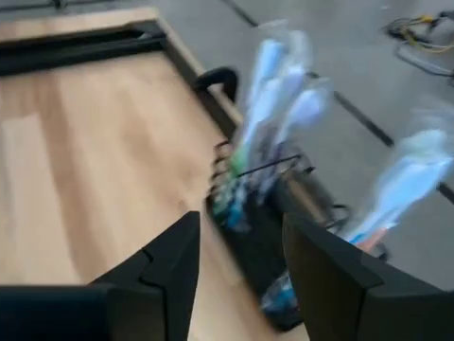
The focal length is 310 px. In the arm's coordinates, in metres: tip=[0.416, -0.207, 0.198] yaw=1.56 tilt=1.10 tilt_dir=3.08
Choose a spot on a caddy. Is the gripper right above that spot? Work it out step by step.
Caddy: pixel (260, 237)
Spot straight below the gripper: below the picture
Gap right in the picture ≈ 0.058 m
Gap up in the picture ≈ 0.106 m
Picture right, in the arm's axes = (cos(yaw), sin(yaw)) = (cos(1.56), sin(1.56)) = (0.011, 1.000)
Picture up, in the arm's axes = (-sin(yaw), cos(yaw)) = (-1.000, 0.011)
Move = gap right · picture right + gap up · picture up = 0.058 · (0.011, 1.000) + 0.106 · (-1.000, 0.011) = (-0.105, 0.059) m
New position = tip + move = (0.416, -0.207) + (-0.105, 0.059) = (0.311, -0.148) m
Distance to move = √((-0.105)² + 0.059²) = 0.120 m
Lined up (within 0.02 m)? 0.120 ≥ 0.02, so no
